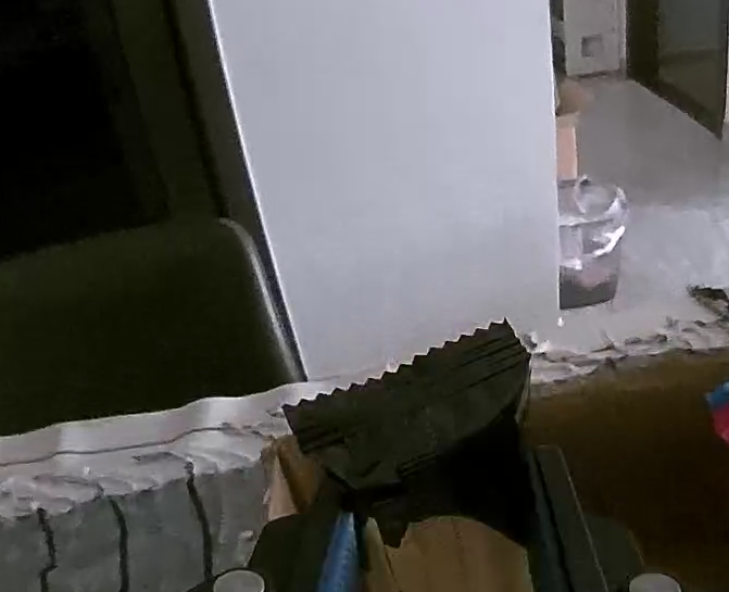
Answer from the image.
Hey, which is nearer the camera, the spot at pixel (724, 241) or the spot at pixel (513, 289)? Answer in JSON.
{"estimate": "spot at pixel (513, 289)"}
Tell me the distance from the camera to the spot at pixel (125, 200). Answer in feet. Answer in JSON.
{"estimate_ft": 5}
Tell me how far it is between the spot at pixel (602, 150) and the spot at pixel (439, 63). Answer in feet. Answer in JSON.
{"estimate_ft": 5}
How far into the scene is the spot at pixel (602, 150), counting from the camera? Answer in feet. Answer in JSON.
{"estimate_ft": 8}
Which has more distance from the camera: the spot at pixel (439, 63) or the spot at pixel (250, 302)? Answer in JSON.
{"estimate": "spot at pixel (439, 63)"}
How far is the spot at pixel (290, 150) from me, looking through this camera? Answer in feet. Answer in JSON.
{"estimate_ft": 4}
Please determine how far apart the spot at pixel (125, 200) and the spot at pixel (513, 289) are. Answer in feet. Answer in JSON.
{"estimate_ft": 3}
